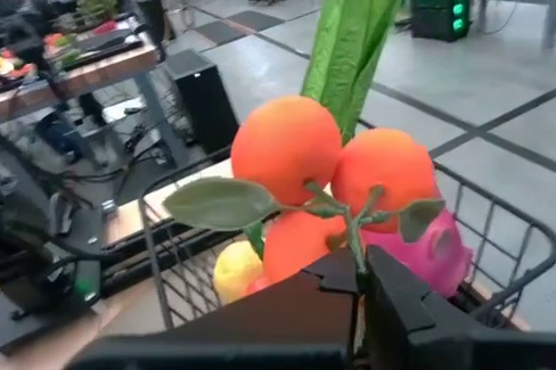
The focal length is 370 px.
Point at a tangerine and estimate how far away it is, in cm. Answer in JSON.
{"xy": [286, 148], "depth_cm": 14.0}
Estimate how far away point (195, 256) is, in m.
0.456
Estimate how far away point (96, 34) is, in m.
1.870
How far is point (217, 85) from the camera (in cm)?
204.2
